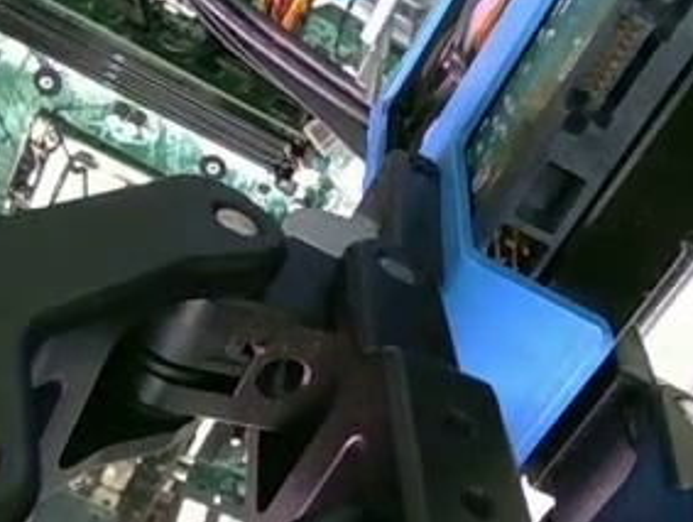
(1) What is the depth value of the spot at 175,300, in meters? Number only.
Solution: 0.100
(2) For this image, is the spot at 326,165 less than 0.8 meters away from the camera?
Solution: Yes
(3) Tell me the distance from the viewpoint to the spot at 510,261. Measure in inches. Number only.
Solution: 5.5
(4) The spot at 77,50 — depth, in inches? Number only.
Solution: 15.6
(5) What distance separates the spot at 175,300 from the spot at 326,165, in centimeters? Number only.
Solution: 30.6
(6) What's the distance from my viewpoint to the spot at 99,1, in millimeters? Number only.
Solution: 376
